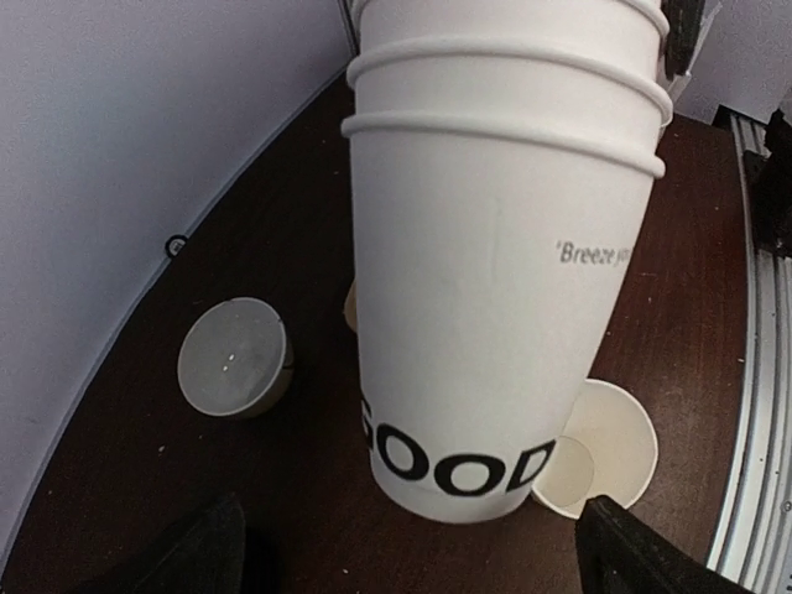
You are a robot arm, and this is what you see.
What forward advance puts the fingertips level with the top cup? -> 16 millimeters
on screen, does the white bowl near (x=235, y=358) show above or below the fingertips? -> Above
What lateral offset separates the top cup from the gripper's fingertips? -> 39 millimeters to the right
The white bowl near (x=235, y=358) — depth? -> 396 millimeters
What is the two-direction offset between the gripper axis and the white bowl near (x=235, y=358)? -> 178 millimeters to the left and 121 millimeters down
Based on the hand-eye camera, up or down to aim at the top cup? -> Up
